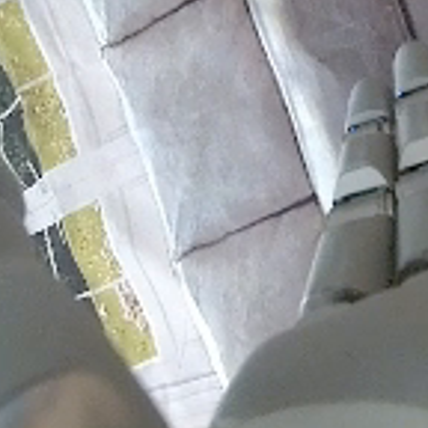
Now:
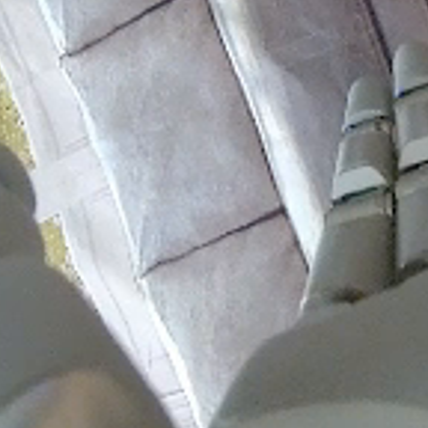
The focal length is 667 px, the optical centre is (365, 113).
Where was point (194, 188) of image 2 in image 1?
[229, 176]
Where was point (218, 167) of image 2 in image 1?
[252, 155]
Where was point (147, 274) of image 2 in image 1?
[182, 259]
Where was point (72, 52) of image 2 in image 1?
[113, 43]
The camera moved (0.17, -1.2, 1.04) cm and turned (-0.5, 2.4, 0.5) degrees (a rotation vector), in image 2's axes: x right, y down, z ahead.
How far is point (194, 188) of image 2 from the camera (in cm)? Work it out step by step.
Match in image 1: (229, 176)
Lens distortion: small, but non-square pixels can throw off triangulation
Depth ≈ 55.7 cm
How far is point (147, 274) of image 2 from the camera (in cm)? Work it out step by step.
Match in image 1: (182, 259)
Lens distortion: small, but non-square pixels can throw off triangulation
Depth ≈ 56.8 cm
